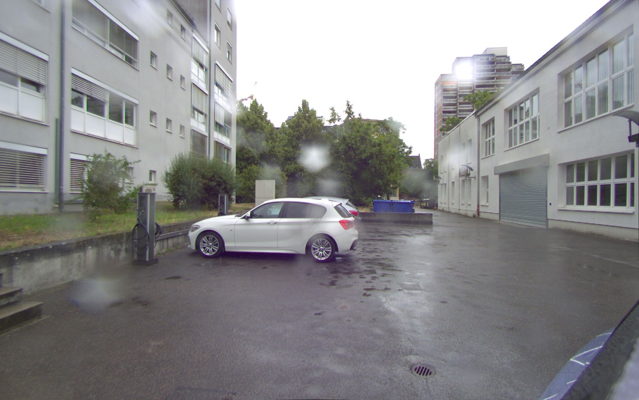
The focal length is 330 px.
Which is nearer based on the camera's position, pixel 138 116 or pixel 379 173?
pixel 138 116

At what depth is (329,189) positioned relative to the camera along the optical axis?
26.5m

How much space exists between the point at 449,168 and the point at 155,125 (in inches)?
1228

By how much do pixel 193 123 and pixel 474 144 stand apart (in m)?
23.3

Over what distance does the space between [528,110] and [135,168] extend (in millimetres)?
22599

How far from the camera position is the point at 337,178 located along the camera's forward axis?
2607 cm

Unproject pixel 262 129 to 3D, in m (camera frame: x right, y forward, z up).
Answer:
(-6.67, 41.42, 8.02)

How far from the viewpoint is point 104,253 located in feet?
20.5

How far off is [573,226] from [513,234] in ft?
12.9

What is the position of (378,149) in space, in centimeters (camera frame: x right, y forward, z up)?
(504, 2644, 360)

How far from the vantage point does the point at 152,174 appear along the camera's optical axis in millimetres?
18106

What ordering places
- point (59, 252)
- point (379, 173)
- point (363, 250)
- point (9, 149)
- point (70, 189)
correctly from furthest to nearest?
point (379, 173) > point (70, 189) > point (9, 149) > point (363, 250) > point (59, 252)

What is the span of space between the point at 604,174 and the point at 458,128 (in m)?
21.3

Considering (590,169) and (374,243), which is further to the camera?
(590,169)

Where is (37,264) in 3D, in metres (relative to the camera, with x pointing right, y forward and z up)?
(-4.03, 4.80, -0.95)

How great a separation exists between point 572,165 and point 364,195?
14.4 m

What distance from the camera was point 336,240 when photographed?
7549mm

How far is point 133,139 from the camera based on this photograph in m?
16.4

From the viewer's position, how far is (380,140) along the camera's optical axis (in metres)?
26.3

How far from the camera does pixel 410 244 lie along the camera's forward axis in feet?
34.9

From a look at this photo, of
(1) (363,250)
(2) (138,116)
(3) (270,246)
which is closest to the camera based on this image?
(3) (270,246)

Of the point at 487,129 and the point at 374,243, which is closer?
the point at 374,243

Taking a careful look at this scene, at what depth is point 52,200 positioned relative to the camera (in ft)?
37.8
